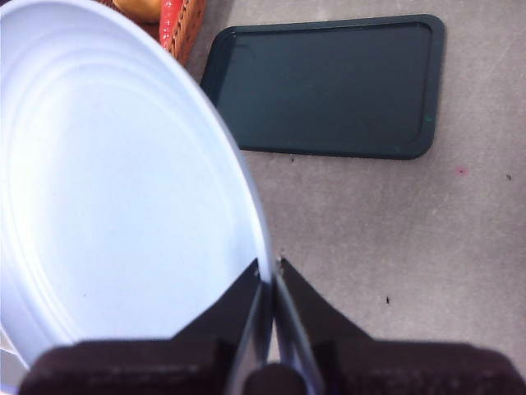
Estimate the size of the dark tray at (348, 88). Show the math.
Physical size ≈ 26.9 cm
Edge pixels: (203, 77), (438, 88)
Apparent size = √((438 − 203)² + (88 − 77)²) = 235 px
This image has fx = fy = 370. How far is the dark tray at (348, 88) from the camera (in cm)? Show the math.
Distance = focal length × physical size / apparent size = 370 × 26.9 / 235 = 42.4 cm
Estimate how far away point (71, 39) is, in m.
0.15
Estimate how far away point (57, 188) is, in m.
0.19
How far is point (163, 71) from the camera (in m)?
0.13
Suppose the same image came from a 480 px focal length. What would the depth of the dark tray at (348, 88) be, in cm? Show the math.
Distance = focal length × physical size / apparent size = 480 × 26.9 / 235 = 54.9 cm
